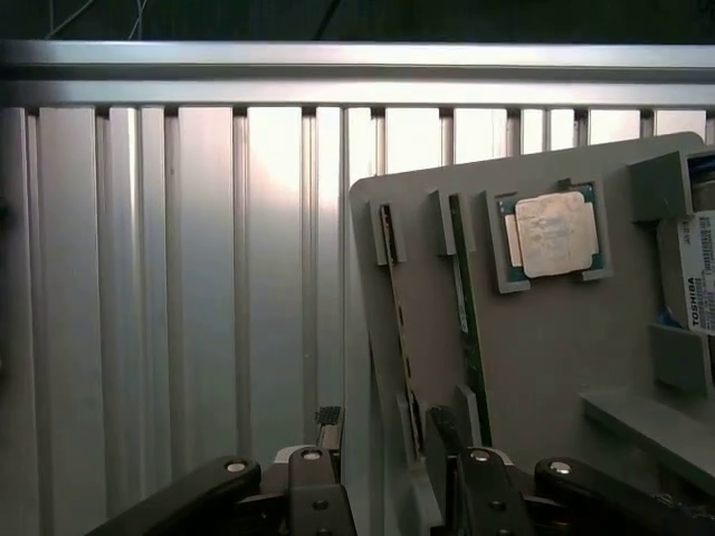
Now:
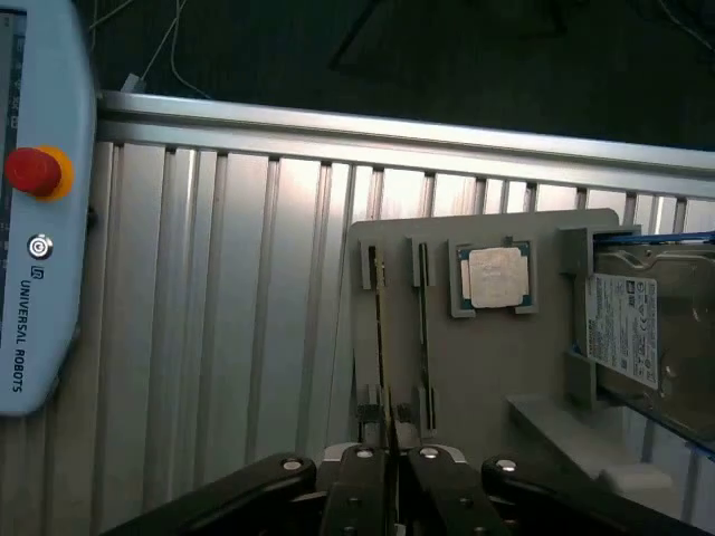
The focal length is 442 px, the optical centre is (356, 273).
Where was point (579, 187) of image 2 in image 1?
[643, 109]
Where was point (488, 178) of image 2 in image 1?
[523, 108]
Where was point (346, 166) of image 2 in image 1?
[336, 111]
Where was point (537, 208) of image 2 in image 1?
[591, 141]
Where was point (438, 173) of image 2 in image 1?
[457, 108]
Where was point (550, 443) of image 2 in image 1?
[674, 457]
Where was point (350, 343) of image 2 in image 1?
[364, 343]
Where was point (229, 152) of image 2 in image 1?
[179, 106]
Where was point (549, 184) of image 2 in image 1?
[603, 109]
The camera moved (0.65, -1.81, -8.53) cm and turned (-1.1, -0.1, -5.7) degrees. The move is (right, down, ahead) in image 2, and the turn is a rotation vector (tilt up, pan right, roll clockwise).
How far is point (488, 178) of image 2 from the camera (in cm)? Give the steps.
Match in image 1: (523, 108)
Lens distortion: small
With the camera's turn undone = (523, 108) rotated by (1.1, 0.1, 5.7) degrees = (541, 116)
Shift in y = 116 - 178 = -62 px
Pixels from centre = 116 - 273 = -157 px
Depth = (focal length · move down - pixels from centre · move ahead) / shift = (442 · (-1.81) - (-157) · (-8.53)) / (-62) = (-800.02 - 1339.21) / (-62) = -2139.23 / (-62) = 34.5 cm
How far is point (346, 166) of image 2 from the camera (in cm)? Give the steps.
Match in image 1: (336, 111)
Lens distortion: small
With the camera's turn undone = (336, 111) rotated by (1.1, 0.1, 5.7) degrees = (353, 100)
Shift in y = 100 - 166 = -66 px
Pixels from centre = 100 - 273 = -173 px
Depth = (focal length · move down - pixels from centre · move ahead) / shift = (442 · (-1.81) - (-173) · (-8.53)) / (-66) = (-800.02 - 1475.69) / (-66) = -2275.71 / (-66) = 34.5 cm
